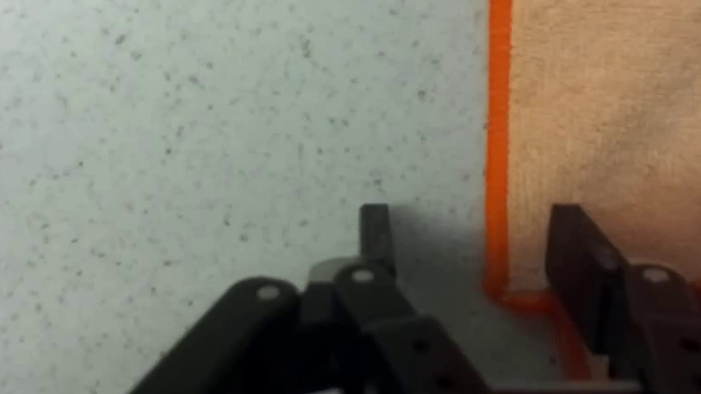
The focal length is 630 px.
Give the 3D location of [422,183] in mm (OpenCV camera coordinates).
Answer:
(20, -4, 174)

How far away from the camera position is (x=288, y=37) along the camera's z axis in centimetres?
16.8

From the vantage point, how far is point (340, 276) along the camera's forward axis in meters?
0.127

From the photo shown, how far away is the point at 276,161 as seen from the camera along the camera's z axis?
173mm

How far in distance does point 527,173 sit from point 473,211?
0.018m

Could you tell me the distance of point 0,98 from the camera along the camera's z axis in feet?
0.559

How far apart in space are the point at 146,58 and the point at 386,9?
0.216 feet

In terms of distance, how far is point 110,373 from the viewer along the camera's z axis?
18.4cm

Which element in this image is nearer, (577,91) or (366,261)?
(366,261)

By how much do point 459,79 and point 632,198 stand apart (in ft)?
0.191

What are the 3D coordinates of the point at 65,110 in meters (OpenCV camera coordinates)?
(-0.078, -0.024, 0.171)

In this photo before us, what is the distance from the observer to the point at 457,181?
17.4 cm

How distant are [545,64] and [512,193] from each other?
3.6 centimetres

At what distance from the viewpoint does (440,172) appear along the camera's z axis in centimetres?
17.4

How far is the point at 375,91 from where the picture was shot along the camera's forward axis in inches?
6.70

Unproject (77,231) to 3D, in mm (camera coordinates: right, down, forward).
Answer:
(-76, 10, 177)

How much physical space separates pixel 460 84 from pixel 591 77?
3.5cm

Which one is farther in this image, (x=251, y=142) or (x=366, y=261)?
(x=251, y=142)

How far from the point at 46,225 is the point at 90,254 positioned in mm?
14

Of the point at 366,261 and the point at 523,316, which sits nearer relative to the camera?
the point at 366,261

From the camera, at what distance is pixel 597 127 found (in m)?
0.171
